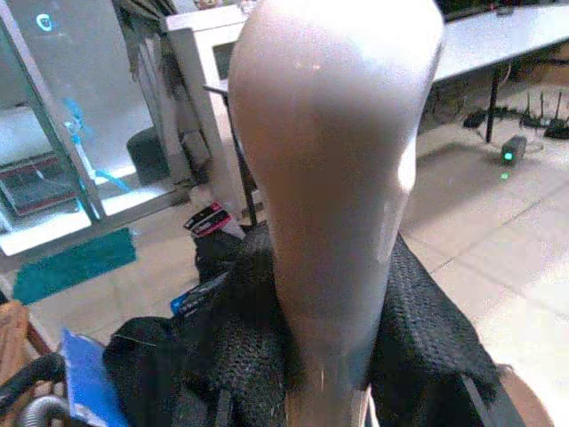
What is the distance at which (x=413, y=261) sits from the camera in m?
0.072

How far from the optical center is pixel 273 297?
0.064m

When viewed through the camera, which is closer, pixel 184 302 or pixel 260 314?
pixel 260 314

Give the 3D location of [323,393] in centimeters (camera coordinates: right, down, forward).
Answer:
(0.7, 3.5, 7.0)

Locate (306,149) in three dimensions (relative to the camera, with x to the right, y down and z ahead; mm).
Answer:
(3, -11, 62)

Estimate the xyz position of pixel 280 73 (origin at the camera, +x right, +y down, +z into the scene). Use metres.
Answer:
(-0.001, -0.024, 0.061)

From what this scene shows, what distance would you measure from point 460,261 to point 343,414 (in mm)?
1241

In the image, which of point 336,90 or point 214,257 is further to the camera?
point 214,257

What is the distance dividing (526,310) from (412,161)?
1.138 m

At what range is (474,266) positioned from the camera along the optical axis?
45.25 inches

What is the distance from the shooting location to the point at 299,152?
6.3cm

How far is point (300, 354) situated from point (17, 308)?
3.184 ft

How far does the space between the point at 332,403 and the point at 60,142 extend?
5.935 ft

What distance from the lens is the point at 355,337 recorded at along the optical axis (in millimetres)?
62

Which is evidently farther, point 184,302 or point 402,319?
point 184,302

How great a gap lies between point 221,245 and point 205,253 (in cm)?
5.4

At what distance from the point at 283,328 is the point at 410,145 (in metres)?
0.041

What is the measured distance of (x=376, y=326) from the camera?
6.5 centimetres

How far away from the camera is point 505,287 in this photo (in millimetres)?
1055

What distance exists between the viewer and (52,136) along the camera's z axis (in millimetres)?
1531

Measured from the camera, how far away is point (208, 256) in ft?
3.363
